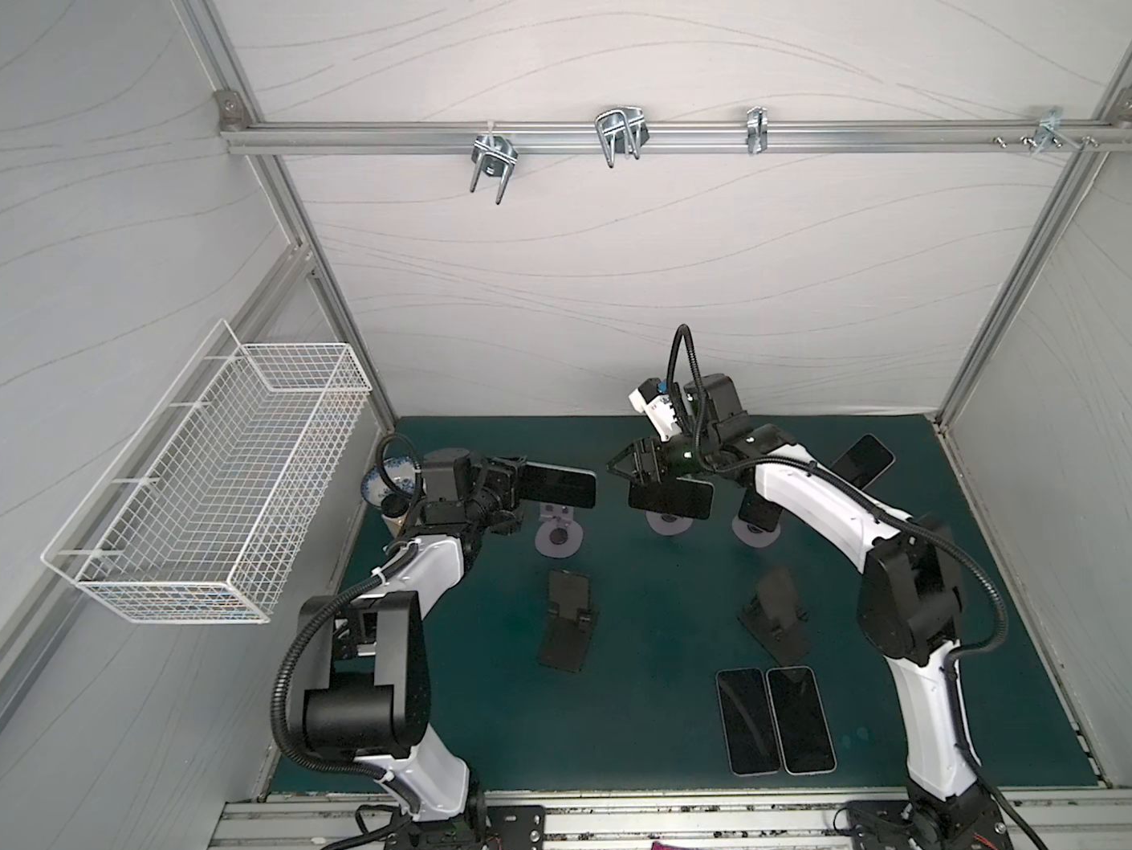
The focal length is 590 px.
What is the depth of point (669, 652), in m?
0.922
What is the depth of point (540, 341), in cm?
111.1
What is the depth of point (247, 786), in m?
0.824
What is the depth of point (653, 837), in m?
0.767
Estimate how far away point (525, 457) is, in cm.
92.1
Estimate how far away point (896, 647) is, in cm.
57.3
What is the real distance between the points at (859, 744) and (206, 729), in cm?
87.1
